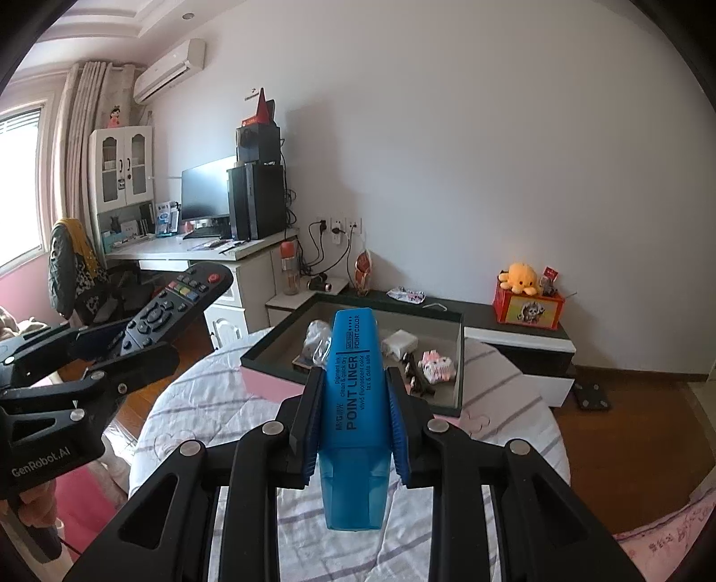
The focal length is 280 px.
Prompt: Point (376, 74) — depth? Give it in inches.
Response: It's roughly 39.9 inches from the lens.

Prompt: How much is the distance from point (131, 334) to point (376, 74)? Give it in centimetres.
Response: About 149.4 centimetres apart.

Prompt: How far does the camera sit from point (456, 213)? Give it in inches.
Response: Depth: 46.9 inches.

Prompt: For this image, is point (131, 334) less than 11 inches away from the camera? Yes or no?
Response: yes

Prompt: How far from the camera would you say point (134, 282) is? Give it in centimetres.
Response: Estimated at 160.1 centimetres.

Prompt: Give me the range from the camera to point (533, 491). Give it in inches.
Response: 1.8 inches from the camera.

